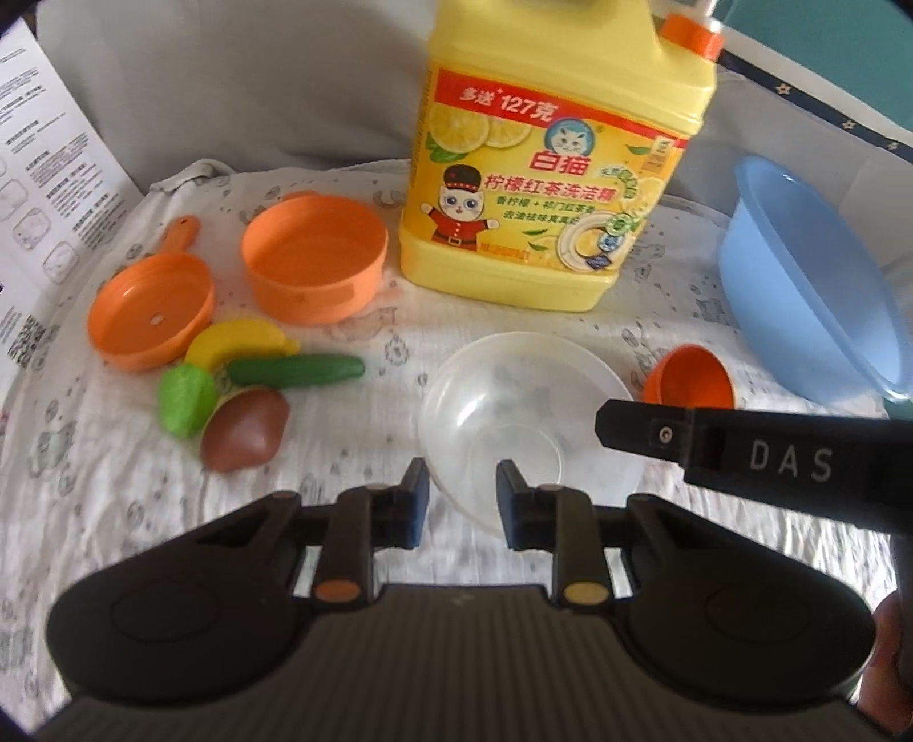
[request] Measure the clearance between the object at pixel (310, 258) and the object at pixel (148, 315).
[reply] 2.3 cm.
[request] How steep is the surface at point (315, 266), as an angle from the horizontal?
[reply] 6 deg.
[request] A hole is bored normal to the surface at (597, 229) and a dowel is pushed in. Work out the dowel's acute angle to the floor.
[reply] 4 deg.
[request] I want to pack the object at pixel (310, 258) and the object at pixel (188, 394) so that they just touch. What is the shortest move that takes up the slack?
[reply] 5.4 cm.
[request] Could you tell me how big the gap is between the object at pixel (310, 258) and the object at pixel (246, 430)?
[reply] 4.8 cm.
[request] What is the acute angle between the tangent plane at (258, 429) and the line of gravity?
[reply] 42 deg.
